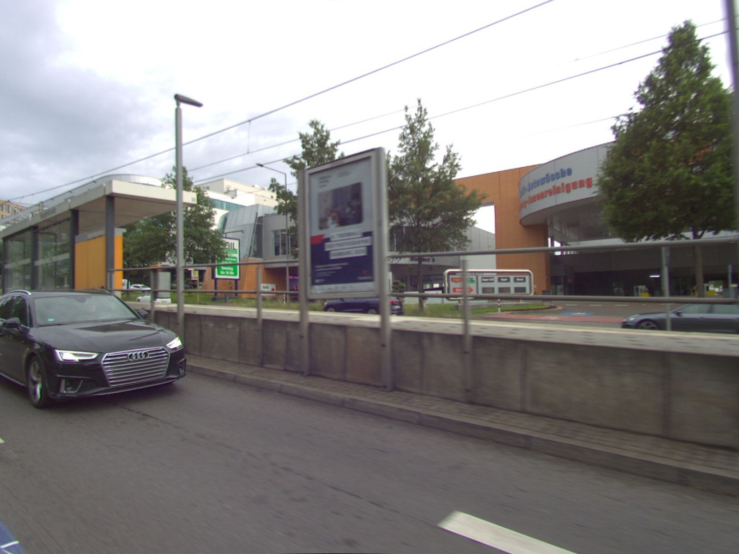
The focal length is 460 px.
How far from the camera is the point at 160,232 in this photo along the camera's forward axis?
43181 mm

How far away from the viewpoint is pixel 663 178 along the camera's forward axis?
21024 millimetres

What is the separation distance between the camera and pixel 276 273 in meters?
61.7

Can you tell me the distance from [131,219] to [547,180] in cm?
4607

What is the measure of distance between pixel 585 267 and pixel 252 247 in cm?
4990

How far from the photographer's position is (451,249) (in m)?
5.33

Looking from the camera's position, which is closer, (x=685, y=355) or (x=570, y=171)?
(x=685, y=355)

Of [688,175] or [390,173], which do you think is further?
[688,175]

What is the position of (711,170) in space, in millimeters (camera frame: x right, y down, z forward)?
(16388, -4997, 23374)

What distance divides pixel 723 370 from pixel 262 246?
58.8m

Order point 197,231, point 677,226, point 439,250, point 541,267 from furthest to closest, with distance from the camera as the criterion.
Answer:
point 541,267
point 197,231
point 677,226
point 439,250

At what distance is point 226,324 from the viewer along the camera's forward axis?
25.9ft

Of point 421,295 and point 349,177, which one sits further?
point 349,177

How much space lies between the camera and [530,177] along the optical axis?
53.7 meters

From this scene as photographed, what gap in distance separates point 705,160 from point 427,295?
20791mm

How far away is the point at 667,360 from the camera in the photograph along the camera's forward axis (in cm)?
409

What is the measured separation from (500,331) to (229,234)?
2051 inches

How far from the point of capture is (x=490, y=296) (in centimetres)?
496

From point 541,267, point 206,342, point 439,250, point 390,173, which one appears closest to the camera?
point 439,250

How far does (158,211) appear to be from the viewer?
1322 cm

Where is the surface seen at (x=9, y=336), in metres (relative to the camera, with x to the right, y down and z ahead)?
(-5.12, 0.82, 6.21)

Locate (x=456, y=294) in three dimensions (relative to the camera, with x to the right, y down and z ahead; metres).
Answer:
(0.95, 0.18, 5.19)

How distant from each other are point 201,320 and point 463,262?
5315mm
